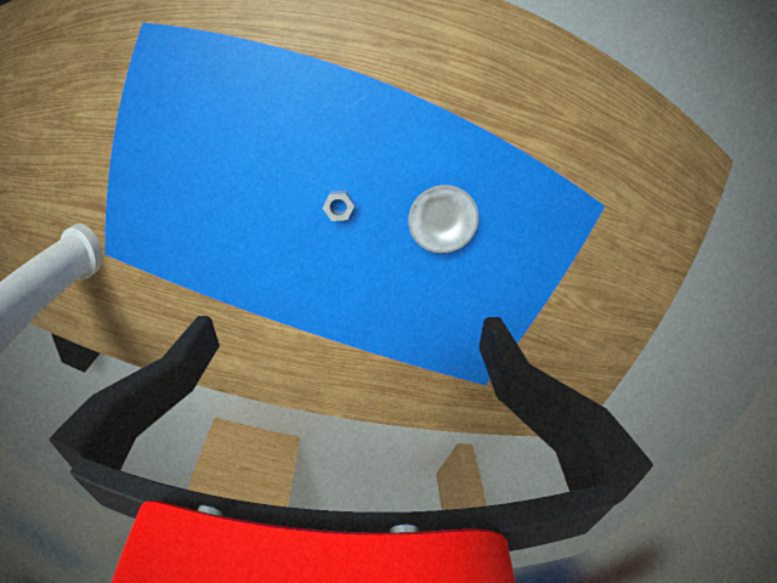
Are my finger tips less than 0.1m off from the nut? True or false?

False.

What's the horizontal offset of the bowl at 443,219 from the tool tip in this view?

0.09m to the right.

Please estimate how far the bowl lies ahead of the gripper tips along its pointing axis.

0.31m.

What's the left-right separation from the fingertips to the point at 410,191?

0.04m to the right.

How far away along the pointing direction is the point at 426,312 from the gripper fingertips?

0.31m.

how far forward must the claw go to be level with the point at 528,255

0.32m.

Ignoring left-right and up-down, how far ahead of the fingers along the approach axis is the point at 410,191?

0.31m.

